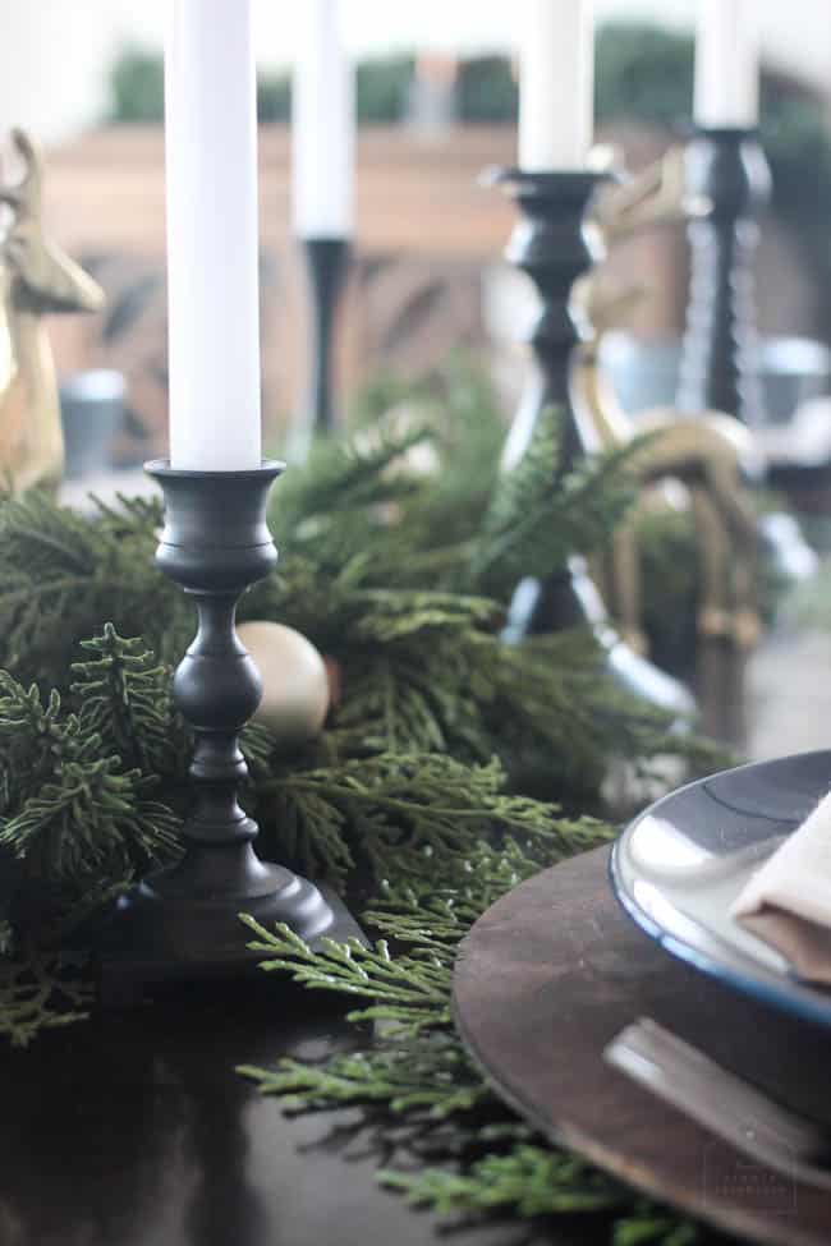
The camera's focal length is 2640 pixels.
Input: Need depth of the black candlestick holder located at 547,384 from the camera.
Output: 84.7 cm.
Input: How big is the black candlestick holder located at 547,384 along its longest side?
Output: 16.2 cm.
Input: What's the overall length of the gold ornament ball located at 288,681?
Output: 3.4 cm.
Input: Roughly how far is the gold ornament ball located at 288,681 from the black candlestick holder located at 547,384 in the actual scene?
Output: 19.0 cm.
